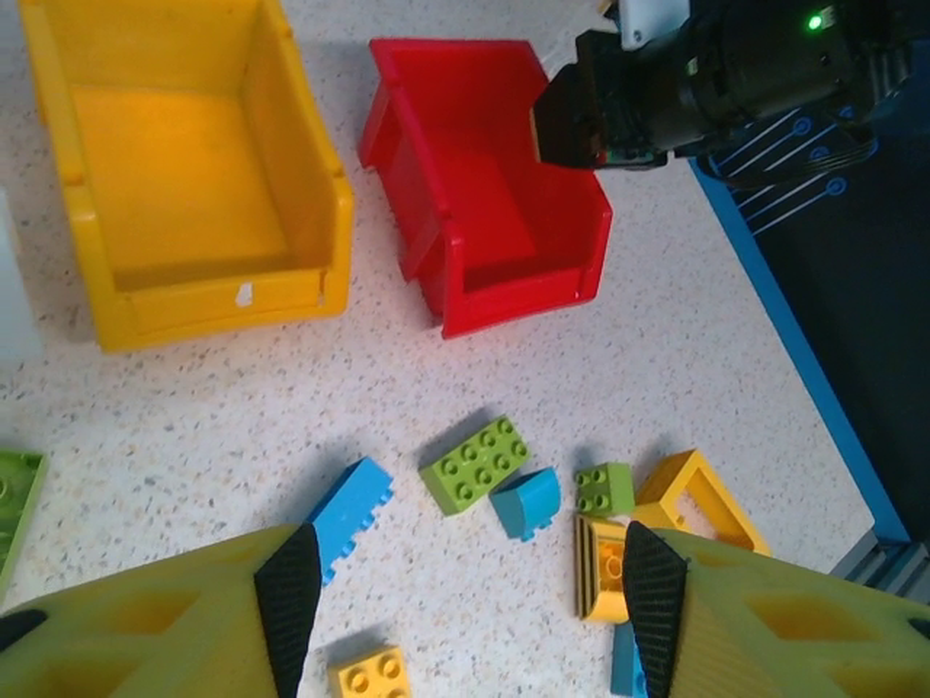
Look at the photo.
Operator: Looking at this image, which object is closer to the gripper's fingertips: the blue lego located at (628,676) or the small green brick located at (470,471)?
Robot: the small green brick
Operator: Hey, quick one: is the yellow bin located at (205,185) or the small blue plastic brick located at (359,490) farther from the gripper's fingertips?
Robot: the yellow bin
